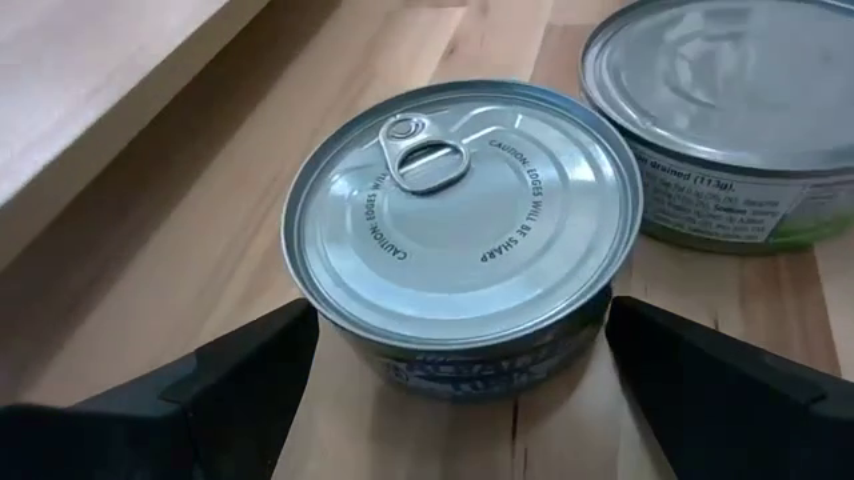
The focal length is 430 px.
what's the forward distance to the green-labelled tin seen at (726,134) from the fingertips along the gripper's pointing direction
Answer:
It's 0.8 cm.
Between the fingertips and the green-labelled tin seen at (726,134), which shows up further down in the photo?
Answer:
The fingertips are further down in the photo.
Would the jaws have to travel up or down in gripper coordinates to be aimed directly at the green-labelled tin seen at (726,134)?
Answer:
It's up.
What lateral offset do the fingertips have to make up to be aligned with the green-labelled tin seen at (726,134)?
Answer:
Maybe 6.0 cm right.
